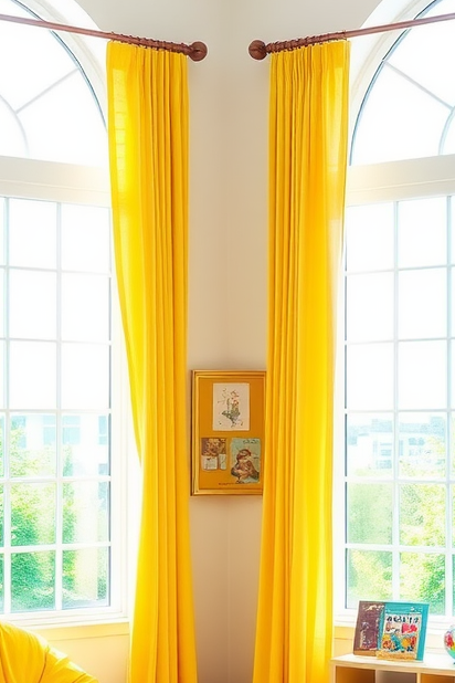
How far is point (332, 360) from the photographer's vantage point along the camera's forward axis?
205 inches

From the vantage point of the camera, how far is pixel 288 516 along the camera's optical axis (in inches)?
204

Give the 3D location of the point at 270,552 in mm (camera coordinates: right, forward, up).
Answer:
(163, 5199, -805)

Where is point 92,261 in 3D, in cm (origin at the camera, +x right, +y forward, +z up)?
(-54, 548, 31)

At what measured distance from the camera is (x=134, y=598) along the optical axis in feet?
17.0

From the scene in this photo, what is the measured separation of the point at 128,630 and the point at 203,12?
251cm

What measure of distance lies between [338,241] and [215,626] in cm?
163

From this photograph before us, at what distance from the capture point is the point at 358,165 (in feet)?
17.9

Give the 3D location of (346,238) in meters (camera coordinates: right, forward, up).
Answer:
(0.47, 5.48, 0.41)

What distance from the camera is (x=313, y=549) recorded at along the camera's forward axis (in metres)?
5.11

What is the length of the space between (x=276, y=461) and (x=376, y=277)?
2.72 ft

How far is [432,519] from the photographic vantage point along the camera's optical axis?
5.18 m

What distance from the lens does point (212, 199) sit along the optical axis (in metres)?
5.65

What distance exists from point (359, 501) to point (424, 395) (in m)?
0.51

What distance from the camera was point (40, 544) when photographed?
5235 millimetres

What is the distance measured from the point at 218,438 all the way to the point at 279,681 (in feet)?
3.25

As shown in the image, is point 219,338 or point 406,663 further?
point 219,338

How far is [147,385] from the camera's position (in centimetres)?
523

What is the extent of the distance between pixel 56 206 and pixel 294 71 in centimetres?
106
